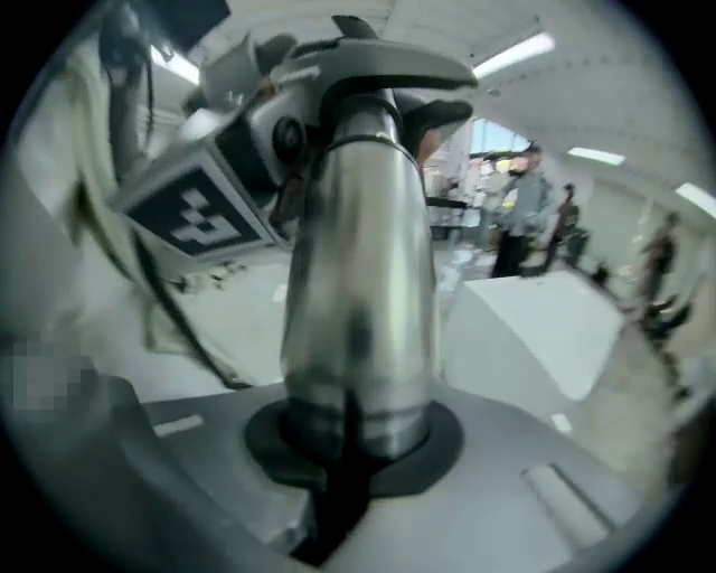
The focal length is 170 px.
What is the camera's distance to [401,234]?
0.206 feet

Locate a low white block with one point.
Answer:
(548, 325)

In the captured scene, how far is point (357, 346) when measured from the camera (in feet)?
0.178

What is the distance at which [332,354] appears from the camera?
55 mm

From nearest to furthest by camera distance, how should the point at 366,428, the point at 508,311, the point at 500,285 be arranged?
the point at 366,428
the point at 508,311
the point at 500,285

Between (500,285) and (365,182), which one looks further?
(500,285)

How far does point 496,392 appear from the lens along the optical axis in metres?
0.548

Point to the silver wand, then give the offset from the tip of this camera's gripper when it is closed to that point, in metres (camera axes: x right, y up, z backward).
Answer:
(358, 270), offset (0.007, 0.058, 0.049)

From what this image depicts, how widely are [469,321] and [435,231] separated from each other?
2.730 metres

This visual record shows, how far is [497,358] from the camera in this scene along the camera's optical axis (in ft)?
1.861

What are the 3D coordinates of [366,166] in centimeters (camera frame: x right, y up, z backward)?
(0.3, 5.4, -6.6)

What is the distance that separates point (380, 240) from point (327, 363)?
0.157ft

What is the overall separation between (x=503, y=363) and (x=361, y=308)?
0.819 metres

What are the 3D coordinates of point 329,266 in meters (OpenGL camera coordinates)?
(-0.011, 0.007, -0.060)

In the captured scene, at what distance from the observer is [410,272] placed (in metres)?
0.062

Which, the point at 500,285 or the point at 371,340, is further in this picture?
the point at 500,285

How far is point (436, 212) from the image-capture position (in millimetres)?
2768

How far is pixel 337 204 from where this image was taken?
0.064 m

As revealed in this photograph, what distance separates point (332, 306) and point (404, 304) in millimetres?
25
